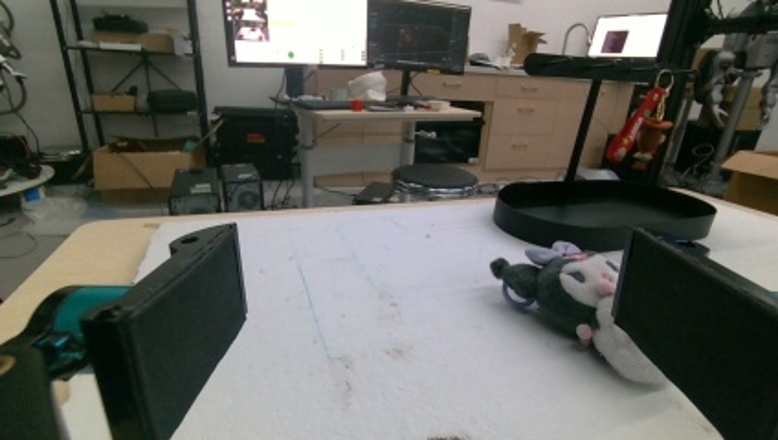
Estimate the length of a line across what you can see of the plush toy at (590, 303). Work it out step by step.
Physical size ≈ 5.6 cm
Edge pixels: (571, 334), (615, 264)
Size in the image = √((615 − 571)² + (334 − 264)²) = 83 px
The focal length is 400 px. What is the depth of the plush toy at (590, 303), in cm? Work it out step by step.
Depth = focal length × physical size / size in the image = 400 × 5.6 / 83 = 27.0 cm
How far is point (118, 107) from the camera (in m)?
2.46
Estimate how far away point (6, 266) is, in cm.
155.3
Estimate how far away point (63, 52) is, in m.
2.24
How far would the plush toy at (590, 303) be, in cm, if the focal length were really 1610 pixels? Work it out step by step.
Depth = focal length × physical size / size in the image = 1610 × 5.6 / 83 = 108.6 cm
